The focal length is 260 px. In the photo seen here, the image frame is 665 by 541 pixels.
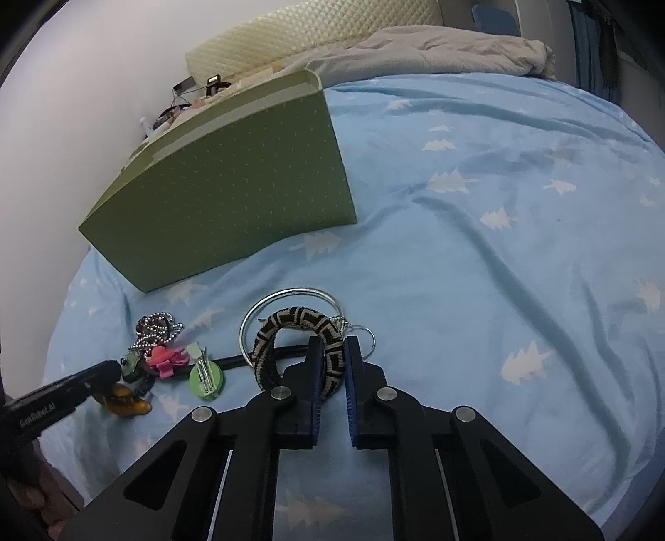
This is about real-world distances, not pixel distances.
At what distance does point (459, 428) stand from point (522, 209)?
6.96 inches

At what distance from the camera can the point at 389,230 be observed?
17.7 cm

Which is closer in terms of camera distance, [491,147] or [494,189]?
[494,189]

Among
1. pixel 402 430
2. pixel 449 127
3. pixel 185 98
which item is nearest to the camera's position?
pixel 402 430

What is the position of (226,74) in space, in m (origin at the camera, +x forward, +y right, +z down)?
(1.147, -0.666, -1.302)

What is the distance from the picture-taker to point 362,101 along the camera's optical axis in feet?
1.263

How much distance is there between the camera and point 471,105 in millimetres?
270

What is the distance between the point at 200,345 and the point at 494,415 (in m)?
0.180

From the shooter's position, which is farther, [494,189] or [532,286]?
[494,189]

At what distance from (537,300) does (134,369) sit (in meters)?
0.275

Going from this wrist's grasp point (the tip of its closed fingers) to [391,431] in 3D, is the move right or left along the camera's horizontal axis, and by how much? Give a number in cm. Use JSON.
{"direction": "right", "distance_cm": 1.7}

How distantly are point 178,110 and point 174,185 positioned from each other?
5.919 feet

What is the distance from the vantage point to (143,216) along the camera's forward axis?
0.157m

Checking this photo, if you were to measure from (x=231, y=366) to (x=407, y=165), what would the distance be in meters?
0.225

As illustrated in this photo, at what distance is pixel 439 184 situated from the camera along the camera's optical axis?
0.624 feet

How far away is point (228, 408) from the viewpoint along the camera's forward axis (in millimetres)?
123

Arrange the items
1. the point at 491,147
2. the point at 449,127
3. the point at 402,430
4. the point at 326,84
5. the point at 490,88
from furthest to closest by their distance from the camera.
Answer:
the point at 326,84 → the point at 490,88 → the point at 449,127 → the point at 491,147 → the point at 402,430

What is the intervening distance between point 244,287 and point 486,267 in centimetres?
16.1

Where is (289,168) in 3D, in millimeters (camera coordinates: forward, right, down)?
(151, -26, -69)

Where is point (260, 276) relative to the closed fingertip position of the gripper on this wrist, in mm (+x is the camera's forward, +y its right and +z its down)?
(46, -50, -37)

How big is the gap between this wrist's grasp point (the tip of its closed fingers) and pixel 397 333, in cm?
3.5

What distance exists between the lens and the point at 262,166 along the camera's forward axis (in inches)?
5.78

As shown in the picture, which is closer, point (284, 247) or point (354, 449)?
point (354, 449)

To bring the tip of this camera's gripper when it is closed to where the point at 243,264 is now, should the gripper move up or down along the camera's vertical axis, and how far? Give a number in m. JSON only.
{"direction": "up", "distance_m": 0.046}

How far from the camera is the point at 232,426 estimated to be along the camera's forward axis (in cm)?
6.3

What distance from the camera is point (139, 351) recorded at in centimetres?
16.2

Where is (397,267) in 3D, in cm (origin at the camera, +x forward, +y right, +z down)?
(15.6, 4.2, -0.6)
